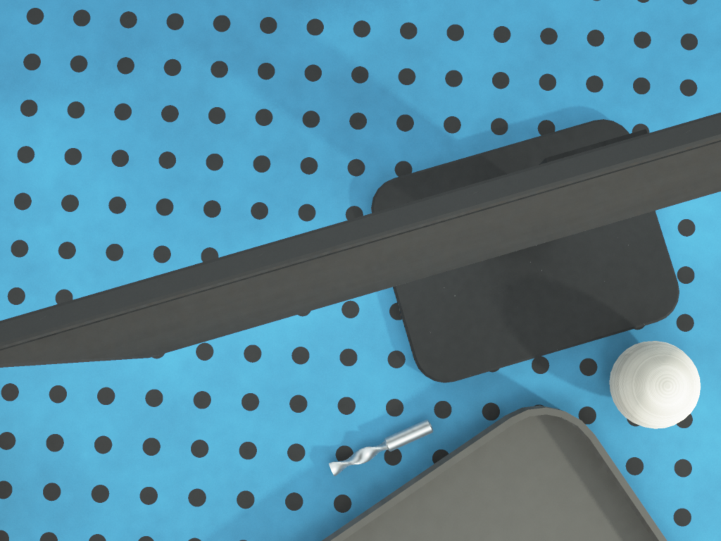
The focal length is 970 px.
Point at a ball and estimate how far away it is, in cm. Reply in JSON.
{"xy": [655, 384], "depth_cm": 71.0}
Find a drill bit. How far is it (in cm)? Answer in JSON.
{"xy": [386, 445], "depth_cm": 76.1}
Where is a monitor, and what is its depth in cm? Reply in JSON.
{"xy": [429, 241], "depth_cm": 38.4}
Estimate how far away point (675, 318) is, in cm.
77.9
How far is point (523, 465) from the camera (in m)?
0.767
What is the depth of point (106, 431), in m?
0.772
